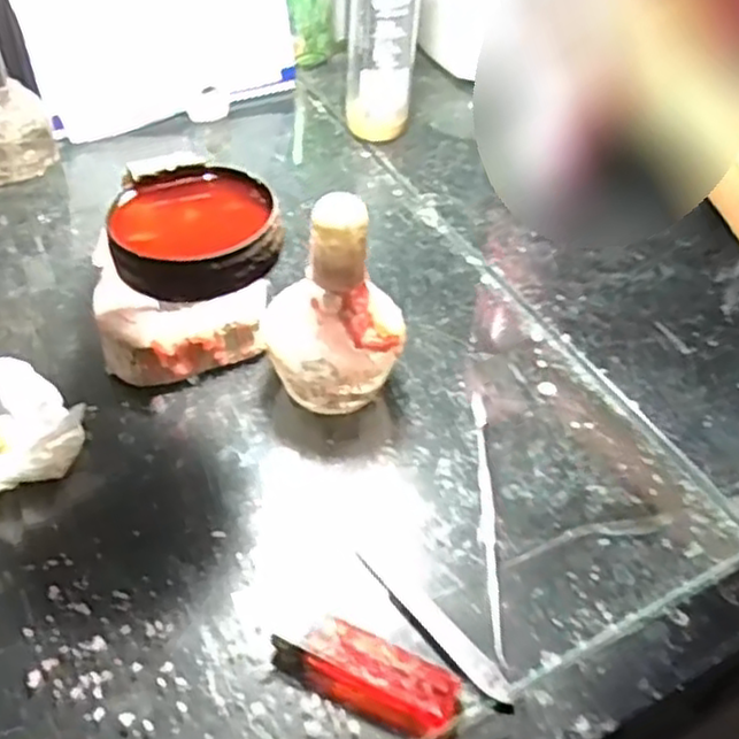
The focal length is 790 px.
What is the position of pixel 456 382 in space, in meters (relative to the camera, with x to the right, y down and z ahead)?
(0.051, 0.007, 0.468)

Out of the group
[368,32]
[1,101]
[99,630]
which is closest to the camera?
[99,630]

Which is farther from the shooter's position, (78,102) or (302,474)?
(78,102)

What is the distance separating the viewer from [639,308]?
1.713 ft

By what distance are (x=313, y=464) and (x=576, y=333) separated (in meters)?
0.194

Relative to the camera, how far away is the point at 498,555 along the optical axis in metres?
0.387

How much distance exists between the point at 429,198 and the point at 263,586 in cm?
33.6

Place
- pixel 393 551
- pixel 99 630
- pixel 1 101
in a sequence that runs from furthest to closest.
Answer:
pixel 1 101 > pixel 393 551 > pixel 99 630

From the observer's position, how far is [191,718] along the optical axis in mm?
327

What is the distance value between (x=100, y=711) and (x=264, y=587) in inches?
3.41

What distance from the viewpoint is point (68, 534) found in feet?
1.246

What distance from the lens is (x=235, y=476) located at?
0.413m

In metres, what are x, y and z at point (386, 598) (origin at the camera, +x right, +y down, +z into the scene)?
(0.008, 0.106, 0.368)

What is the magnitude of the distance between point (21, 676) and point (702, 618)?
30.7cm

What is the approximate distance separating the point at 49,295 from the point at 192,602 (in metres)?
0.237

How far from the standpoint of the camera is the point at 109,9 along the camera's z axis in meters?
0.596

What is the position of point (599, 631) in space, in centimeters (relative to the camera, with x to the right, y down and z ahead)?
(10.6, 12.1, 36.8)

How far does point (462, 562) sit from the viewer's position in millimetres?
383

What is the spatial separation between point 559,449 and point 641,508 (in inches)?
2.05

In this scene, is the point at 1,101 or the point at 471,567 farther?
the point at 1,101

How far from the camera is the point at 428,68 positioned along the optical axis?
734mm

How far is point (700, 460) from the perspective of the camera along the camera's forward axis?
0.440m

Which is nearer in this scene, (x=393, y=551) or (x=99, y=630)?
(x=99, y=630)
